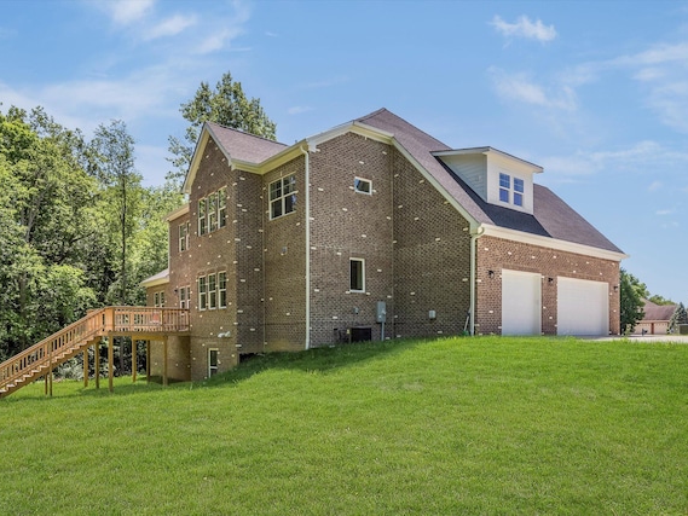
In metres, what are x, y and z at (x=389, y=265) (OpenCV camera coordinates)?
(1.72, 0.27, 18.85)

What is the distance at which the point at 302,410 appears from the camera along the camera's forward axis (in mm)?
9799

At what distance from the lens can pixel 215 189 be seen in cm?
2035

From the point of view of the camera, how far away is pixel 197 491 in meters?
6.52

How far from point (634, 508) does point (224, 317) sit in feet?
50.2

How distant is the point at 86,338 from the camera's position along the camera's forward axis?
671 inches

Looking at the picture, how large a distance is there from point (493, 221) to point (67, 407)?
1395 cm

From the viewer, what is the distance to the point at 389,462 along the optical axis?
7.15 m

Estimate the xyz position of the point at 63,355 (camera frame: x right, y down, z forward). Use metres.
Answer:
(-9.46, 3.30, 16.52)

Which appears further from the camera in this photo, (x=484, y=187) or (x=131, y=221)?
(x=131, y=221)

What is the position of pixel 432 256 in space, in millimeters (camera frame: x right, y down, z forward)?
(3061, -45, 17454)

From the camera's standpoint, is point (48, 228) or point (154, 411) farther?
point (48, 228)

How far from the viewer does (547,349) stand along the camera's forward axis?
494 inches

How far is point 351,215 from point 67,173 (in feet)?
74.5

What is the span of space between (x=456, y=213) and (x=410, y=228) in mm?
2132

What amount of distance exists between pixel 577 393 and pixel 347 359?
600cm

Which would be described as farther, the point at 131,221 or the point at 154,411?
the point at 131,221

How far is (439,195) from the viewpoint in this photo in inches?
686

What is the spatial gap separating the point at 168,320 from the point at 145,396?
871 centimetres

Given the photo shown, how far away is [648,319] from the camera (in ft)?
228

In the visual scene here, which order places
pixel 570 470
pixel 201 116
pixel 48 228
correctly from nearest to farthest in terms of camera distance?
pixel 570 470
pixel 48 228
pixel 201 116

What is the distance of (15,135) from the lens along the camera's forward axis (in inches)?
1204

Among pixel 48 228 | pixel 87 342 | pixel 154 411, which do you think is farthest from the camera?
pixel 48 228
